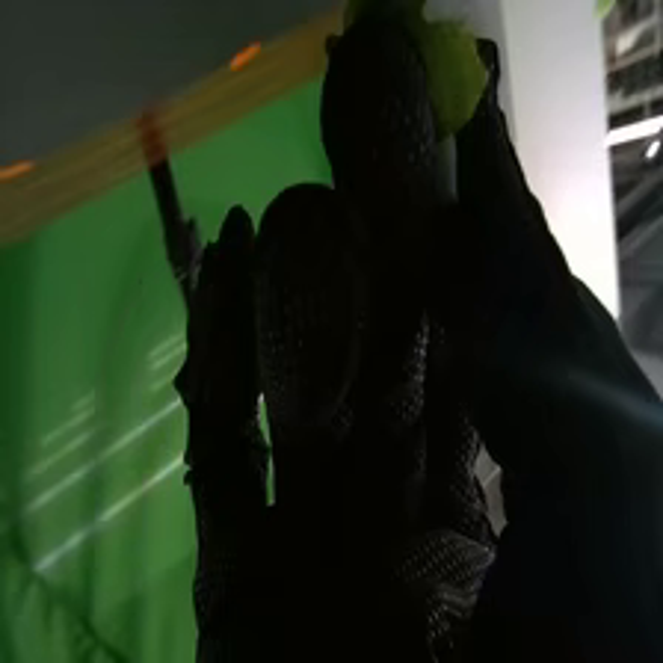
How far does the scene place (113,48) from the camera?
7.01 inches

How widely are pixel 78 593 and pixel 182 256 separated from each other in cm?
117.1

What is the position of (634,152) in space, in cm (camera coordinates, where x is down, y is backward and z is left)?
(-101.7, -339.0, -306.9)

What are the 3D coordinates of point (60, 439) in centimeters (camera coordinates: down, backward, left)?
(20.3, -108.1, 89.4)

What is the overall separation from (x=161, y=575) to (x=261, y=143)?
0.97 metres

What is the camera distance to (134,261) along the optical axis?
3.728 feet

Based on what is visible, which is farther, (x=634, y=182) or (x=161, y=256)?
(x=634, y=182)

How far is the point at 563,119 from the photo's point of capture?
2.05 meters

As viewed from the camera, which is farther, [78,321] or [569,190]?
[569,190]

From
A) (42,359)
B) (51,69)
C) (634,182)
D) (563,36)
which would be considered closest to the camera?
(51,69)

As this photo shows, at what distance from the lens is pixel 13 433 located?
3.377ft

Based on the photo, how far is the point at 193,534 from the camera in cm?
125.7

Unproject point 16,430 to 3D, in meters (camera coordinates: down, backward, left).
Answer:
(0.178, -1.033, 0.991)

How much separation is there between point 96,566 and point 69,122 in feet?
4.12

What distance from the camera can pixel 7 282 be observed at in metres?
1.01

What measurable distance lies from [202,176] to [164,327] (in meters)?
0.33

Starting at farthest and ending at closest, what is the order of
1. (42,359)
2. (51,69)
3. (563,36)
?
(563,36)
(42,359)
(51,69)

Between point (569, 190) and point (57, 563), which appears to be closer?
point (57, 563)

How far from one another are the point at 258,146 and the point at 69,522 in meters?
0.96

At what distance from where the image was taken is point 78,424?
3.607 feet

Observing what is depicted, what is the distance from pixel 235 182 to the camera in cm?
118.5

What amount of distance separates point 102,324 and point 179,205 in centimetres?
97.1

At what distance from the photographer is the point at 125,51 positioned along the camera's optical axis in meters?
0.18
